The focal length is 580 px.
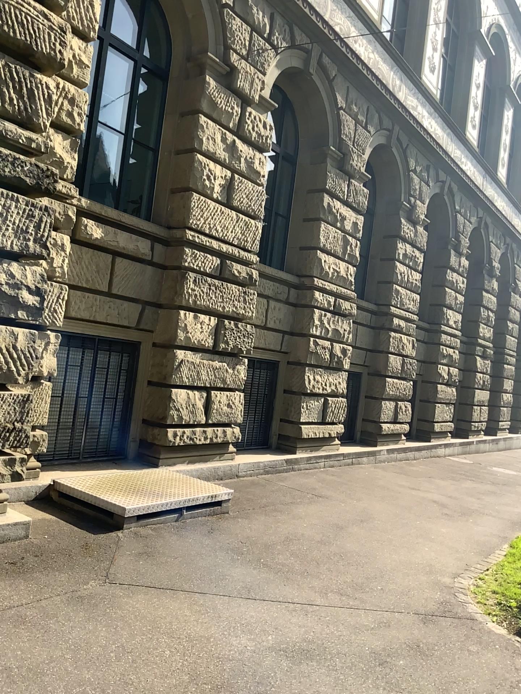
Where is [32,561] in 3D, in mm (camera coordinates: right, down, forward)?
(-1586, 1551, 4039)

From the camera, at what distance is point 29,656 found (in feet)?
9.62

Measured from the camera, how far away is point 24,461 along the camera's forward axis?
186 inches

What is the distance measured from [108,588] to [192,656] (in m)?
0.93

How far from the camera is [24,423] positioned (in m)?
4.61

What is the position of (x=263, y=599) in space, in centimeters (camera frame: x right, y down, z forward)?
(3, 178, 396)

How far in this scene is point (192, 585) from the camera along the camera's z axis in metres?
4.00

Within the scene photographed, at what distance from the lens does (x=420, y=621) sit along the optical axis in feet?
12.6

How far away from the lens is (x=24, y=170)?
449 cm

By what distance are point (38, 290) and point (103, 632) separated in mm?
2674

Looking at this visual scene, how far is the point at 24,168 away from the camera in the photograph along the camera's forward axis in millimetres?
4496

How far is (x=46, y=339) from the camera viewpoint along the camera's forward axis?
475 centimetres

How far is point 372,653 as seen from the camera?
339 centimetres

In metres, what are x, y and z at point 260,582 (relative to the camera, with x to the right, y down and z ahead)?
(0.01, 1.77, 4.19)
